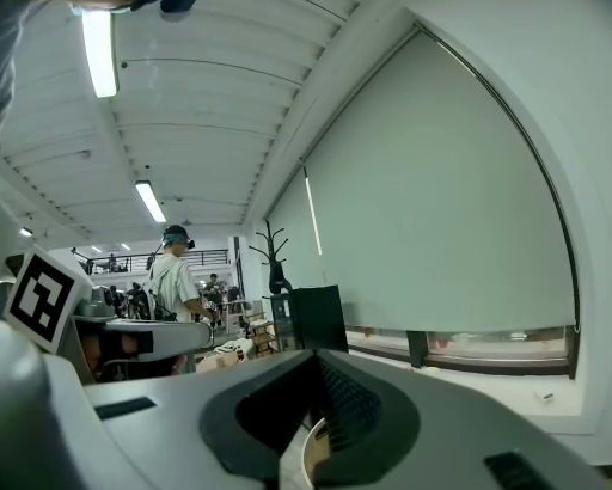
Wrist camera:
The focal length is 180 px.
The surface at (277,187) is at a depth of 2.7 metres.
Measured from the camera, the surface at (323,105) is 1.5 metres away.
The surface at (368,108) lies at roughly 1.2 metres from the camera.
